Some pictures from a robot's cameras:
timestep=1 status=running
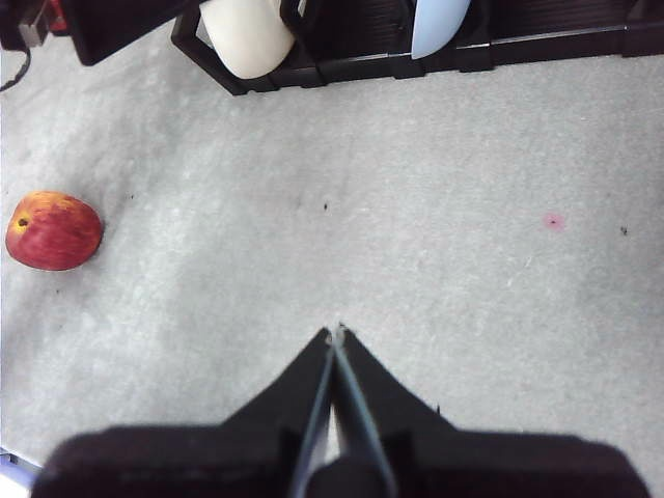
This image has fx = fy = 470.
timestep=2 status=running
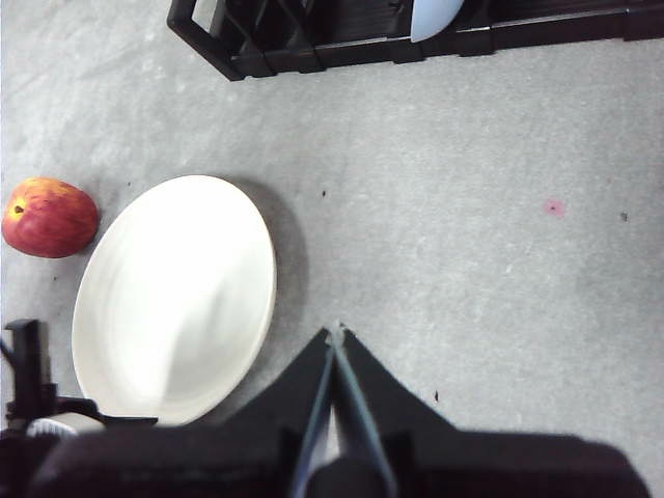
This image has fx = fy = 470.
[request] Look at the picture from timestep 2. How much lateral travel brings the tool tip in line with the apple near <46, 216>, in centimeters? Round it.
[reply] My estimate is 25 centimetres to the left.
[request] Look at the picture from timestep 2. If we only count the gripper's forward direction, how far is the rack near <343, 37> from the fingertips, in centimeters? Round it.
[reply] 30 centimetres in the pointing direction.
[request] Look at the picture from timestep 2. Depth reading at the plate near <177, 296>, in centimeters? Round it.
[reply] 39 centimetres, roughly.
